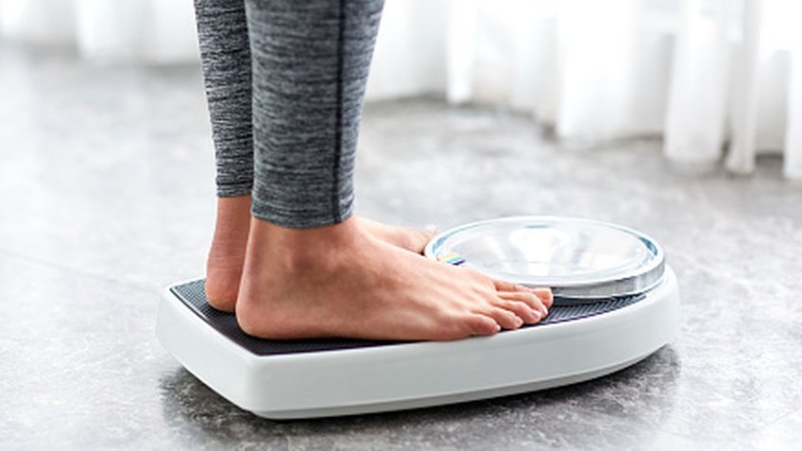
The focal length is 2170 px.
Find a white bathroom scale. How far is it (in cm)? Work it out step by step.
Pixel: (477, 368)
Edges: (190, 372), (674, 288)
Apparent size = sqrt((674 - 190)^2 + (372 - 288)^2) = 491 px
Physical size: about 36.0 cm
Distance from the camera = focal length * physical size / apparent size = 2170 * 36.0 / 491 = 159.1 cm
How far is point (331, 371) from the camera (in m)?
1.537
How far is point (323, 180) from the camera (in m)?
1.519
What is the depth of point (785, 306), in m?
1.784
